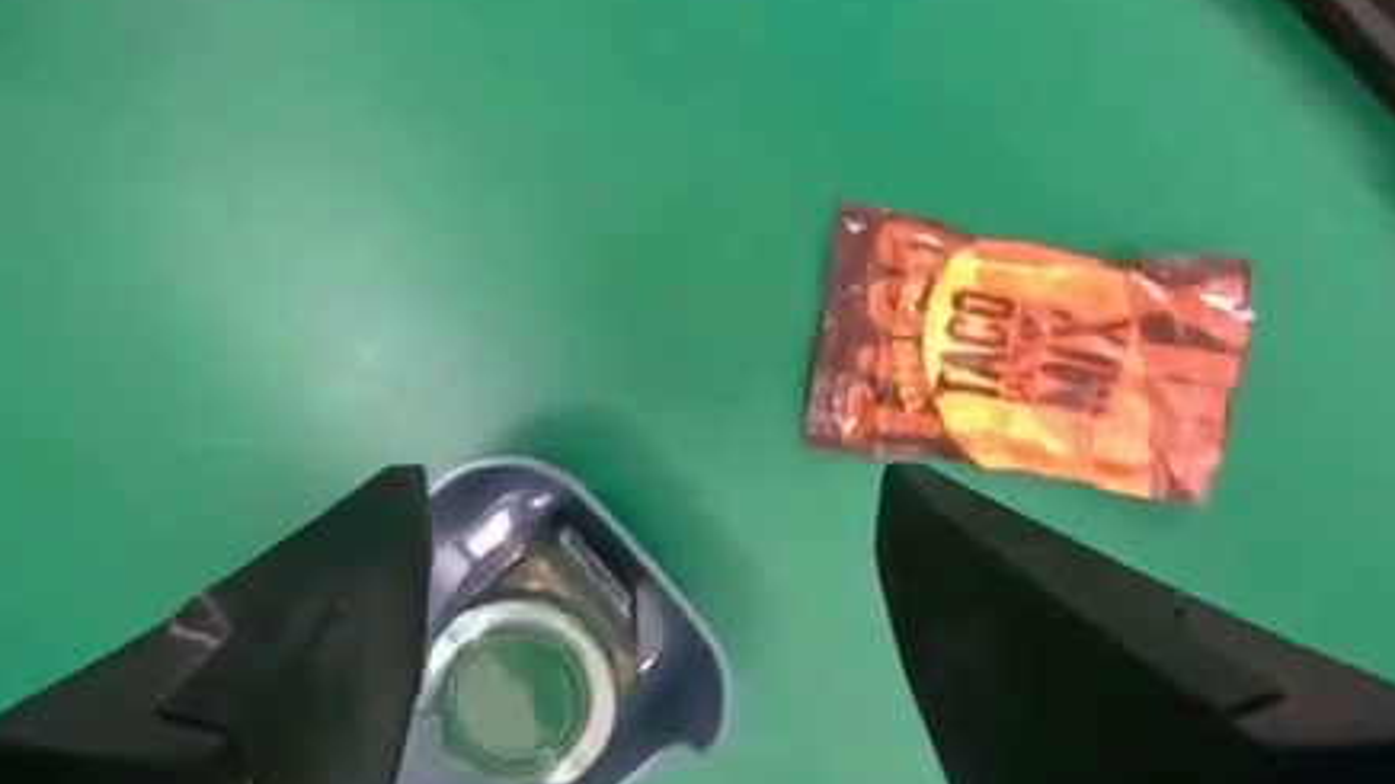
Give the true size of the packet at (1028, 360) along its longest axis.
(1) 122mm (2) 69mm (3) 39mm
=> (1)
How wide is the packet at (1028, 360), so I know how far to open the claw?
(1) 37mm (2) 69mm (3) 129mm
=> (2)
How far away from the viewer does the packet at (1028, 360) sit?
(1) 201mm (2) 318mm
=> (2)
